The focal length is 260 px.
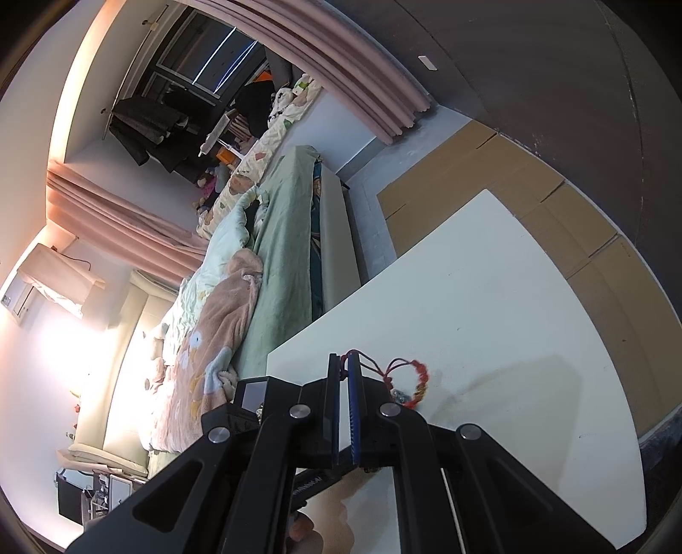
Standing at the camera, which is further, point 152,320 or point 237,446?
point 152,320

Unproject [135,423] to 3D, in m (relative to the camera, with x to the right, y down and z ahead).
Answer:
(-1.628, 1.045, 1.395)

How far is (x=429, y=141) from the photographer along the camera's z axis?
3.927 ft

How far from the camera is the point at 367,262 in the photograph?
115.8 centimetres

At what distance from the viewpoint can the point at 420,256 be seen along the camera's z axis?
0.295 m

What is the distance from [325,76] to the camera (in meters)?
1.064

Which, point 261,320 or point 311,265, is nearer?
point 261,320

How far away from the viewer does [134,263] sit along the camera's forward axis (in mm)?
1942

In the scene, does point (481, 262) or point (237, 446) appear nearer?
point (237, 446)

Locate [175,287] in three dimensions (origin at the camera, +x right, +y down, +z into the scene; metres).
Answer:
(-1.695, -0.044, 2.300)

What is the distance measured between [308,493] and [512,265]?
0.241 meters

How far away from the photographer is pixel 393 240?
1090 mm

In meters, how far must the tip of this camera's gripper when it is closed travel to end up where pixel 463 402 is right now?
0.125

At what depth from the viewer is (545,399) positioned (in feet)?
0.433

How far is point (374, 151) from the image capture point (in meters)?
1.574

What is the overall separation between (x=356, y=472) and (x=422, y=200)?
1.064 m

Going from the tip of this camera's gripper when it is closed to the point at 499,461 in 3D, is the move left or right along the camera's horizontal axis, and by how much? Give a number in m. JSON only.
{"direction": "right", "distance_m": 0.044}

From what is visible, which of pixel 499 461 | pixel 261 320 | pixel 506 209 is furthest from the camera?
pixel 261 320

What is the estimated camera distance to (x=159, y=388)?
53.05 inches

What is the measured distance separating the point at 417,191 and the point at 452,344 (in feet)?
3.444

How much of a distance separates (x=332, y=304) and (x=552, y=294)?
2.005 ft

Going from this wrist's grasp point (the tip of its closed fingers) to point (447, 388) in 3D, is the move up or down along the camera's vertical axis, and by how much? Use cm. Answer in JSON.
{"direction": "down", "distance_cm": 4.7}

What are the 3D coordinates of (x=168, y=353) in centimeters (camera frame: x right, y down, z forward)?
(-104.5, 37.6, 130.8)

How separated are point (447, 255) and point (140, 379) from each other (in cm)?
219.2

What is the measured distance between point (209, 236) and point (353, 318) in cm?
203.9

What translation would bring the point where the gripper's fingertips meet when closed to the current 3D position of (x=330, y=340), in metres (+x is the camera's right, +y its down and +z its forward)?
(-0.016, 0.030, 0.227)

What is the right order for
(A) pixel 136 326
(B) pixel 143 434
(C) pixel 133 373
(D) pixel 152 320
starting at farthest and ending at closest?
(D) pixel 152 320 → (A) pixel 136 326 → (C) pixel 133 373 → (B) pixel 143 434
